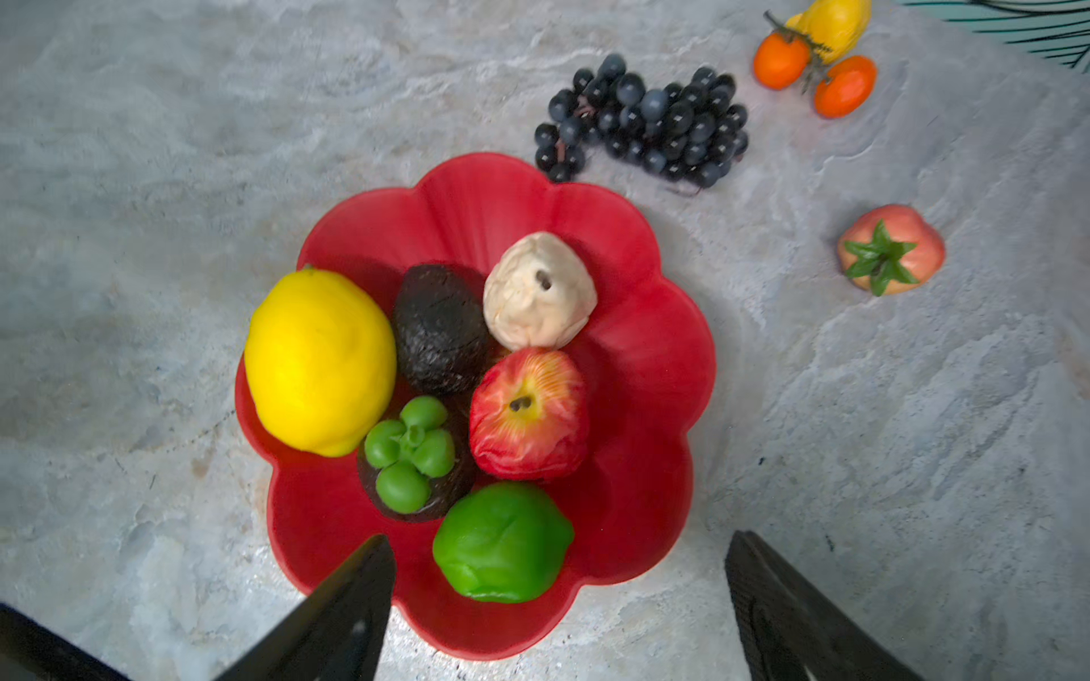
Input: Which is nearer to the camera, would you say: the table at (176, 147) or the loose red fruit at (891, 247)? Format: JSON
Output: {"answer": "loose red fruit"}
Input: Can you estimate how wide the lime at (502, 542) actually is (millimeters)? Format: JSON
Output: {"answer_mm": 60}
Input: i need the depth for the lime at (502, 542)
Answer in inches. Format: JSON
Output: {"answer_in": 6.8}
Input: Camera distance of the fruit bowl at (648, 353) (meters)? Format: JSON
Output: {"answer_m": 0.244}
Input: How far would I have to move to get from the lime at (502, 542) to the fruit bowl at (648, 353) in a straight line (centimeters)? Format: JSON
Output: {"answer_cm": 13.4}
